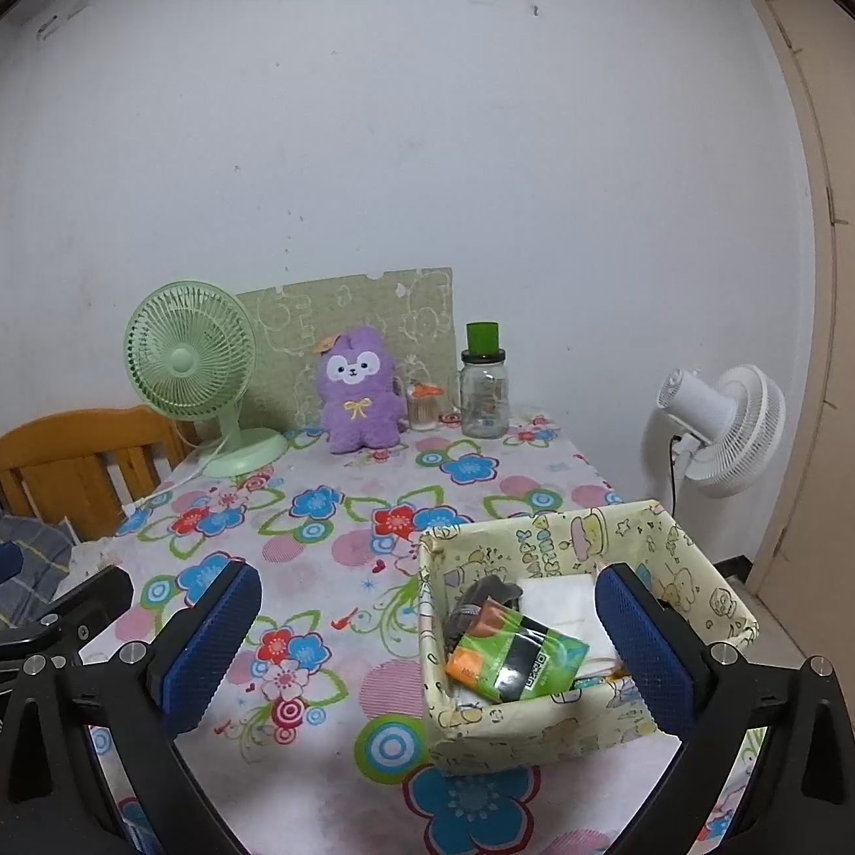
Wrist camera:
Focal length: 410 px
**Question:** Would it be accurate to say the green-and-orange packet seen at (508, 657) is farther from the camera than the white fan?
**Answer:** no

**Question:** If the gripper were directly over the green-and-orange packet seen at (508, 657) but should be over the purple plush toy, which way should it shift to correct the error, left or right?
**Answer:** left

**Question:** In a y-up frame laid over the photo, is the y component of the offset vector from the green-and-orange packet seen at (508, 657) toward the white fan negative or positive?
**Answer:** positive

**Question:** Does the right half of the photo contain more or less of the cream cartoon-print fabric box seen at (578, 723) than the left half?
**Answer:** more

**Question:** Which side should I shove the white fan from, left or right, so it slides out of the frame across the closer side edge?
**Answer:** left

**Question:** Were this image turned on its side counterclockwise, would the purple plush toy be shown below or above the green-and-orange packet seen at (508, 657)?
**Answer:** below

